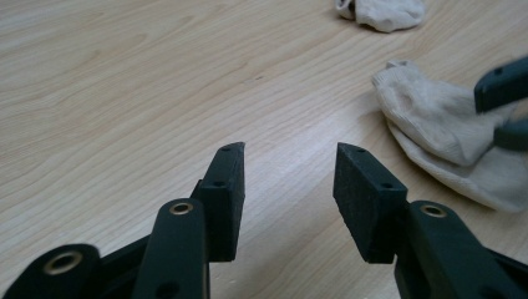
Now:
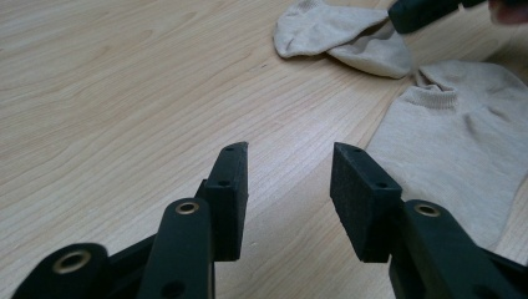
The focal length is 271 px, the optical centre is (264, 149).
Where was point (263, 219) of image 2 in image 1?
[244, 253]
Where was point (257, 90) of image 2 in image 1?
[249, 104]
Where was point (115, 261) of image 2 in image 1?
on the gripper
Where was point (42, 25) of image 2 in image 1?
[33, 25]
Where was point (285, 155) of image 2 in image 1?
[274, 179]
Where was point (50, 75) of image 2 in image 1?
[35, 80]
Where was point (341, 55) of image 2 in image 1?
moved
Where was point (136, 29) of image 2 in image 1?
[129, 32]
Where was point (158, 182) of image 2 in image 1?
[136, 205]
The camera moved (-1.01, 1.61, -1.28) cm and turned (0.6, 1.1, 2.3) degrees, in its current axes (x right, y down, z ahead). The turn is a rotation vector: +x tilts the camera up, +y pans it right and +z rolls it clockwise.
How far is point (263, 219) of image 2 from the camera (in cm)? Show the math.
Match in image 1: (244, 253)
Lens distortion: small
Without the rotation = (244, 253) rotated by (-0.6, -1.1, -2.3) degrees = (243, 257)
Parallax in y = 257 - 219 = 38 px
Pixels from centre = 257 - 149 = 108 px
Depth = (focal length * move down - pixels from centre * move ahead) / parallax = (271 * 1.61 - 108 * (-1.28)) / 38 = (436.31 - (-138.24)) / 38 = 574.55 / 38 = 15.1 cm
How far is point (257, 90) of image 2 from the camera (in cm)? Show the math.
Match in image 1: (249, 104)
Lens distortion: small
Without the rotation = (249, 104) rotated by (-0.6, -1.1, -2.3) degrees = (242, 108)
Parallax in y = 108 - 90 = 18 px
Pixels from centre = 108 - 149 = -41 px
Depth = (focal length * move down - pixels from centre * move ahead) / parallax = (271 * 1.61 - (-41) * (-1.28)) / 18 = (436.31 - 52.48) / 18 = 383.83 / 18 = 21.3 cm
